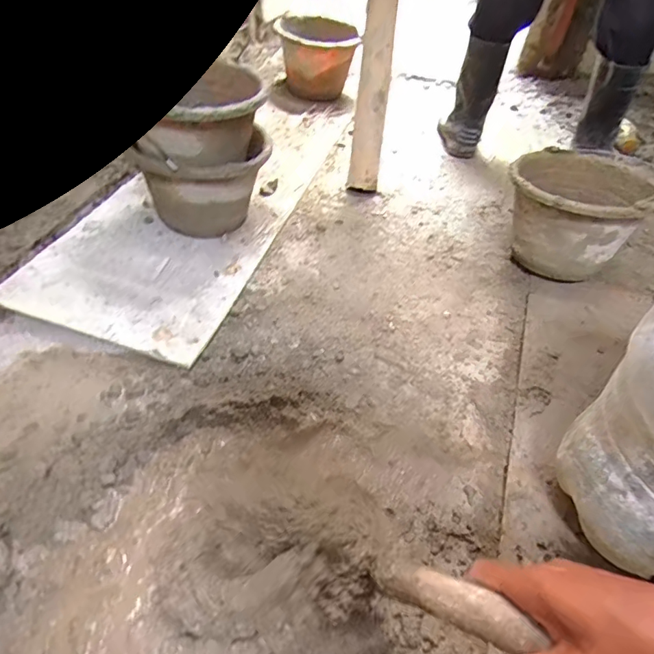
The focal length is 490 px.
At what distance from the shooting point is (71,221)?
32.95 inches

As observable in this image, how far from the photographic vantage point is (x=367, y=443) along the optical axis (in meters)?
0.62

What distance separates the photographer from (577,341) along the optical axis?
760mm

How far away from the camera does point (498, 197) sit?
1.04 m

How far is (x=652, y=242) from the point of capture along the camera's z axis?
0.90 metres

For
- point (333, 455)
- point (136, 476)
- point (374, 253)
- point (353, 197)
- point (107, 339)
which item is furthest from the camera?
point (353, 197)

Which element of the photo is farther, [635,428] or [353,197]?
[353,197]

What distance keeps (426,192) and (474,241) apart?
0.628ft

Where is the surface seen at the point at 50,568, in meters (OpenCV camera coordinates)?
(-0.254, 0.222, 0.445)

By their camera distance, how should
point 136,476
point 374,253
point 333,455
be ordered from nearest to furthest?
point 136,476
point 333,455
point 374,253

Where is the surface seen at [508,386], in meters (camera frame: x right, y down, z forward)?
(0.262, 0.086, 0.700)

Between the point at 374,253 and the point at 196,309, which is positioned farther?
the point at 374,253

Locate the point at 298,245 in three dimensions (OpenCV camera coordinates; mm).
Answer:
(-53, -152, 905)

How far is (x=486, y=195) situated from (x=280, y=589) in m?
0.92

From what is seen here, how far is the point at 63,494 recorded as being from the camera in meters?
0.49

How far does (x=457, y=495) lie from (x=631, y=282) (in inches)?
20.56

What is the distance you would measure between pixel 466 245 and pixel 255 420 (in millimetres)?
560

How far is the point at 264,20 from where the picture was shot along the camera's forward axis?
1465 millimetres

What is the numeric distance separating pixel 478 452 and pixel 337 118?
0.97 metres

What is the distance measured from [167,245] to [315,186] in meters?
0.35

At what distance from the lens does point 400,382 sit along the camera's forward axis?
705 mm

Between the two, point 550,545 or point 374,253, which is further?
point 374,253

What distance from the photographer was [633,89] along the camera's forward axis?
41.33 inches
